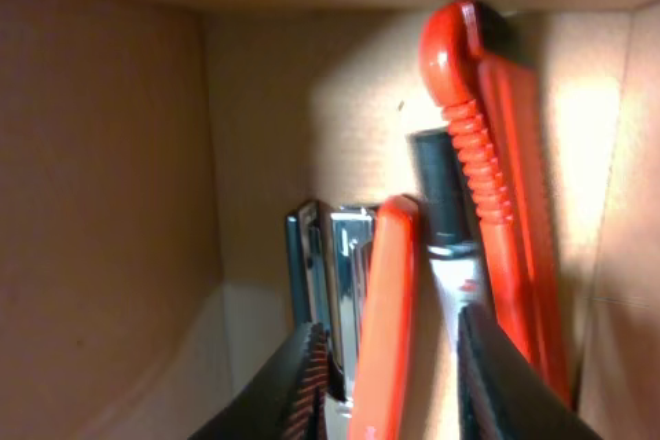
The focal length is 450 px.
what's the forward distance to the black cap from the fingertips along the gripper's pointing direction
(in cm) Roughly is fine. Number only.
4
